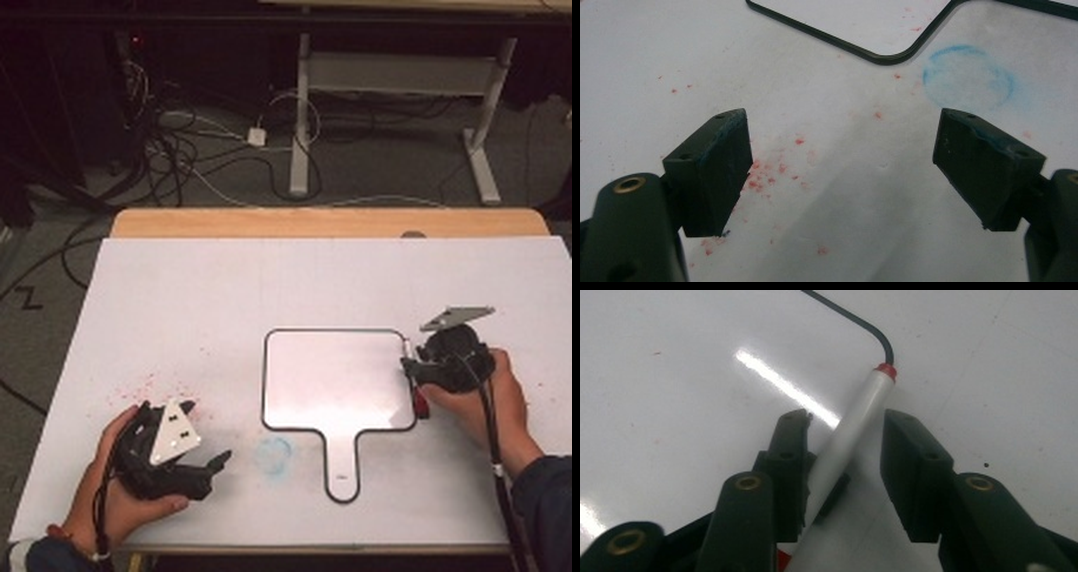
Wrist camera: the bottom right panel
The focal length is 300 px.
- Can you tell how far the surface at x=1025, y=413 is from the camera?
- Roughly 13.4cm.
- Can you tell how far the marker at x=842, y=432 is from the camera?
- Roughly 11.5cm.
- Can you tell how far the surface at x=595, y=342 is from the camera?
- Roughly 12.6cm.
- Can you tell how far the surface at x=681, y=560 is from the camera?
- Roughly 6.2cm.
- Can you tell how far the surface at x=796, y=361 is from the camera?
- Roughly 13.0cm.
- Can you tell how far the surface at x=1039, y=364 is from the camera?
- Roughly 14.4cm.
